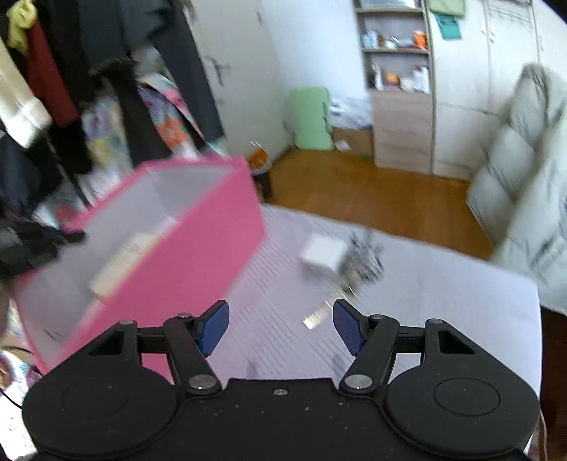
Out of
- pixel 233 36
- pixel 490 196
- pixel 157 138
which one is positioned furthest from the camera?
pixel 233 36

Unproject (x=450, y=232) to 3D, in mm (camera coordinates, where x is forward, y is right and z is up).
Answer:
(1247, 947, 82)

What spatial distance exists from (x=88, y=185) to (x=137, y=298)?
0.800 meters

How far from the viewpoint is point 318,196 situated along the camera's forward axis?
5.682ft

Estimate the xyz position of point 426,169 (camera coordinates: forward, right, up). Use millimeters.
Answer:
(1671, 1078, 566)

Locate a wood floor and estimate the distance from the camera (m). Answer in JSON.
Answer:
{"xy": [372, 192], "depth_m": 1.653}

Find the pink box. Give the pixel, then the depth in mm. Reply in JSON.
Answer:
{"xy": [199, 249], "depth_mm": 233}

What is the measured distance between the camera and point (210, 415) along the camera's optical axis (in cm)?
4.6

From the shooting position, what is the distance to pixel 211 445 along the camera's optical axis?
38 mm

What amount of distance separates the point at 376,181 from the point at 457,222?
2.136 ft

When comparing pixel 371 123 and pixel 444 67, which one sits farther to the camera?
pixel 371 123

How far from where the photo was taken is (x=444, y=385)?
0.049m

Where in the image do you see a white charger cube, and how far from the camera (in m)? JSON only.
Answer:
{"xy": [321, 256], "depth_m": 0.269}

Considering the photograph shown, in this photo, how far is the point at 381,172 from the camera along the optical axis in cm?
181.3

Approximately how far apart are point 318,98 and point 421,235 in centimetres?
149.7

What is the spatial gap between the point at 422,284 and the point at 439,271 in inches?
1.08

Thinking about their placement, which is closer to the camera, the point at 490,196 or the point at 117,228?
the point at 117,228

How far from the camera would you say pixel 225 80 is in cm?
154.6

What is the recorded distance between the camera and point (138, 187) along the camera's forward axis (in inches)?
14.23

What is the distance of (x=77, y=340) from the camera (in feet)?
0.436
